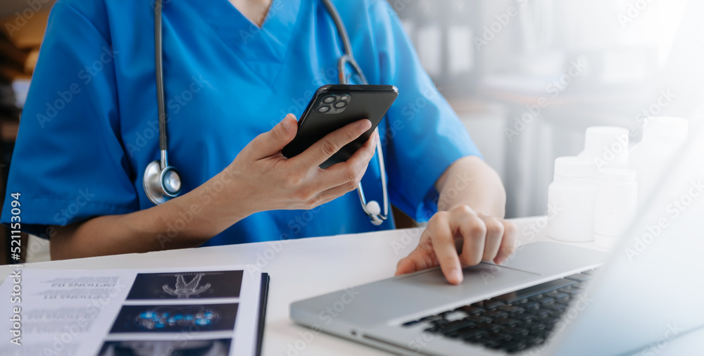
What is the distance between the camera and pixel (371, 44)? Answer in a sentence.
It's 101.2cm away.
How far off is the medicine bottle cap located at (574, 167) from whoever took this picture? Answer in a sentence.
It's about 82.2cm away.
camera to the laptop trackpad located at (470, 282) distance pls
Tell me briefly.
Looks like 62.1cm.
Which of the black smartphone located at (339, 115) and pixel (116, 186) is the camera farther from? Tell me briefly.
Pixel (116, 186).
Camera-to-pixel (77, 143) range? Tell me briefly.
Maybe 84.4cm.
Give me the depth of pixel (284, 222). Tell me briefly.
About 92.3cm from the camera.
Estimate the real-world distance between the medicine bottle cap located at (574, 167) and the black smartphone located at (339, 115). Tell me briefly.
Estimated: 29.8cm.
